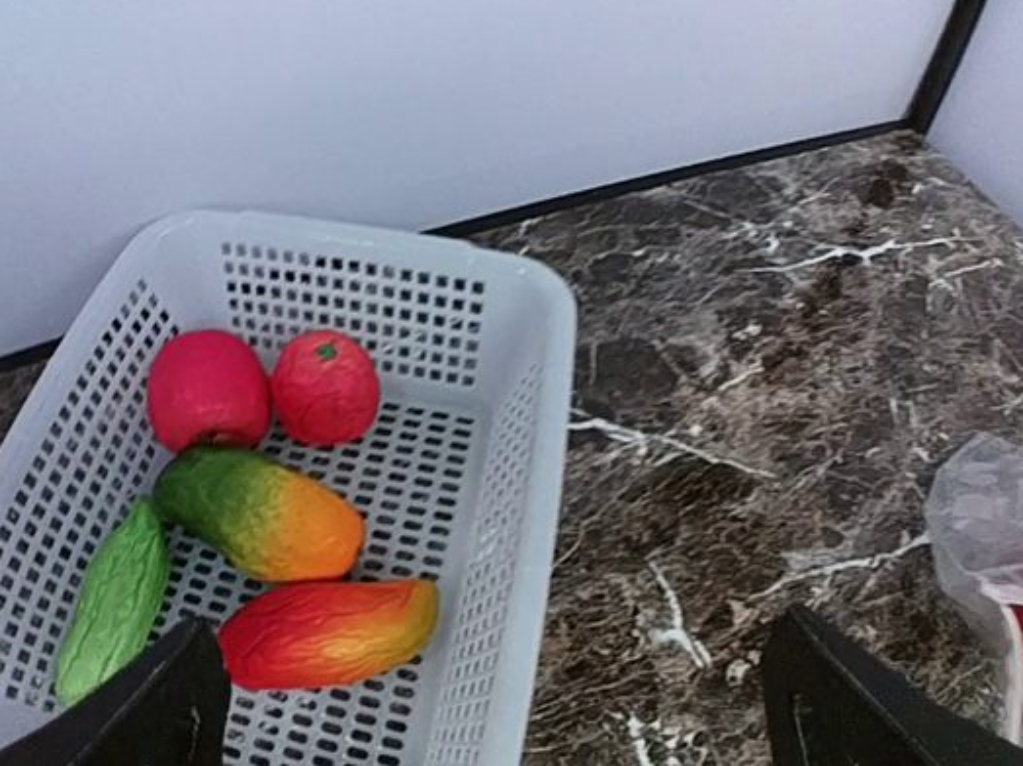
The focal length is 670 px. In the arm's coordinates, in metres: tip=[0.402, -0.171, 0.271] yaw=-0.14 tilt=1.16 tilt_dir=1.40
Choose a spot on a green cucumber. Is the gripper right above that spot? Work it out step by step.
Green cucumber: at (128, 577)
Going straight down, the gripper lands at: (462, 746)
Gap right in the picture: about -0.174 m
Gap up in the picture: about 0.070 m
Picture right, in the arm's axes = (cos(yaw), sin(yaw)) = (cos(-0.14), sin(-0.14)) = (0.990, -0.140)
Picture up, in the arm's axes = (-sin(yaw), cos(yaw)) = (0.140, 0.990)
Move = gap right * picture right + gap up * picture up = -0.174 * (0.990, -0.140) + 0.070 * (0.140, 0.990) = (-0.162, 0.094) m
New position = tip + move = (0.402, -0.171) + (-0.162, 0.094) = (0.240, -0.077) m
Distance to move = sqrt((-0.162)^2 + 0.094^2) = 0.187 m
Lined up (within 0.02 m)? 0.187 >= 0.02, so no
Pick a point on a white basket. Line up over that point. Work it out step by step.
White basket: at (466, 327)
Going straight down, the gripper lands at: (462, 746)
Gap right in the picture: about -0.001 m
Gap up in the picture: about 0.230 m
Picture right, in the arm's axes = (cos(yaw), sin(yaw)) = (cos(-0.14), sin(-0.14)) = (0.990, -0.140)
Picture up, in the arm's axes = (-sin(yaw), cos(yaw)) = (0.140, 0.990)
Move = gap right * picture right + gap up * picture up = -0.001 * (0.990, -0.140) + 0.230 * (0.140, 0.990) = (0.031, 0.228) m
New position = tip + move = (0.402, -0.171) + (0.031, 0.228) = (0.433, 0.057) m
Distance to move = sqrt(0.031^2 + 0.228^2) = 0.230 m
Lined up to begin with (within 0.02 m)? 0.230 >= 0.02, so no
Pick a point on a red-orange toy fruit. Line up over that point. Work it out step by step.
Red-orange toy fruit: at (210, 382)
Going straight down, the gripper lands at: (462, 746)
Gap right in the picture: about -0.141 m
Gap up in the picture: about 0.178 m
Picture right, in the arm's axes = (cos(yaw), sin(yaw)) = (cos(-0.14), sin(-0.14)) = (0.990, -0.140)
Picture up, in the arm's axes = (-sin(yaw), cos(yaw)) = (0.140, 0.990)
Move = gap right * picture right + gap up * picture up = -0.141 * (0.990, -0.140) + 0.178 * (0.140, 0.990) = (-0.115, 0.196) m
New position = tip + move = (0.402, -0.171) + (-0.115, 0.196) = (0.287, 0.025) m
Distance to move = sqrt((-0.115)^2 + 0.196^2) = 0.227 m
Lined up to begin with (within 0.02 m)? 0.227 >= 0.02, so no
